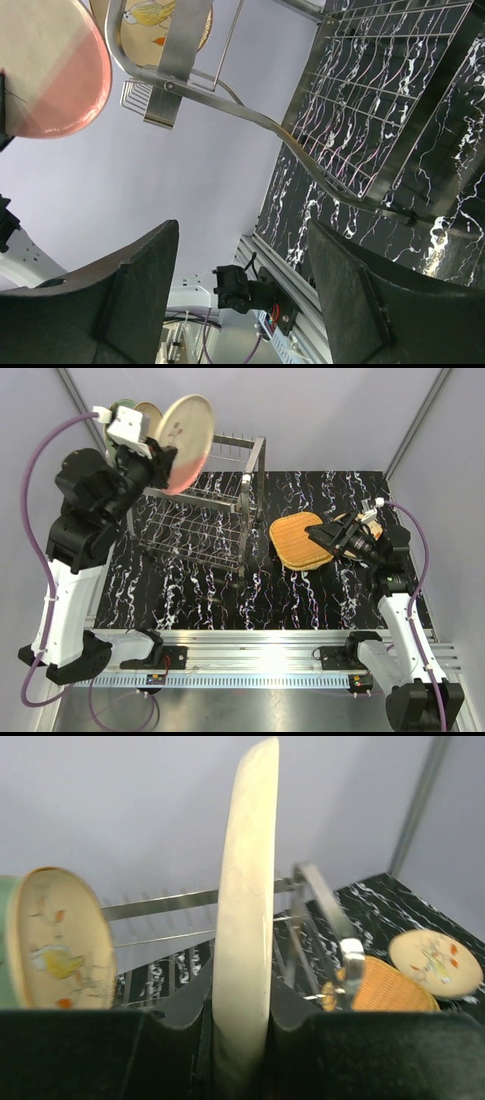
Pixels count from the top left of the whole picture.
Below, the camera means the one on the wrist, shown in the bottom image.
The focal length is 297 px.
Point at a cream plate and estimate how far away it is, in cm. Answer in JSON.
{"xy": [244, 926], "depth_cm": 7.7}
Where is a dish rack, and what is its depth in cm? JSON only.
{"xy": [190, 897], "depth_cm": 45.6}
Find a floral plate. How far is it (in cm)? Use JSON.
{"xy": [64, 940], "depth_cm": 32.9}
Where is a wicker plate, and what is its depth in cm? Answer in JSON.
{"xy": [390, 990], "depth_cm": 66.1}
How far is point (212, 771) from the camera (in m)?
0.555
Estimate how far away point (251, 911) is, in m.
0.077
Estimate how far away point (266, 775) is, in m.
0.088
